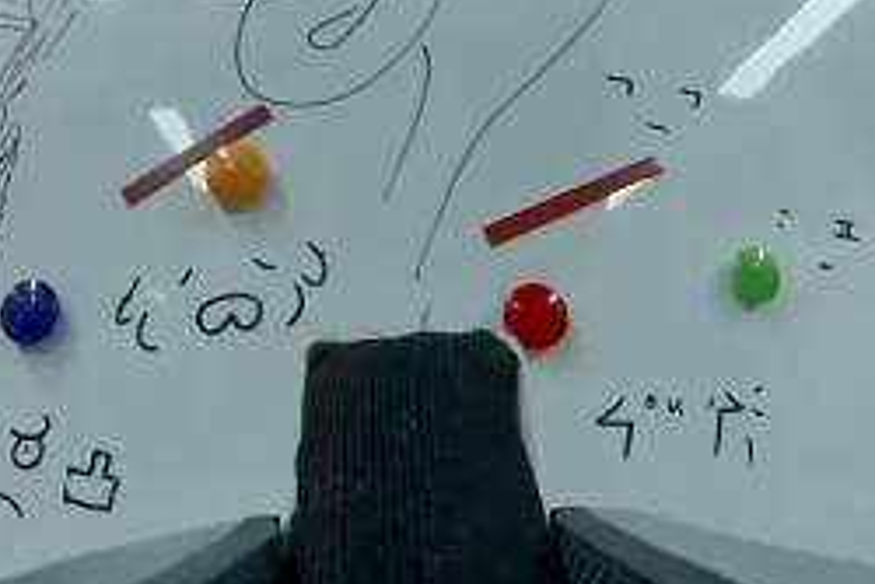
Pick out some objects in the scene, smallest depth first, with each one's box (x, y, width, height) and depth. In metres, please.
- blue round magnet: [0, 280, 60, 66]; 0.203 m
- red round magnet: [504, 283, 66, 70]; 0.224 m
- orange round magnet: [206, 143, 64, 70]; 0.228 m
- green round magnet: [728, 245, 52, 63]; 0.237 m

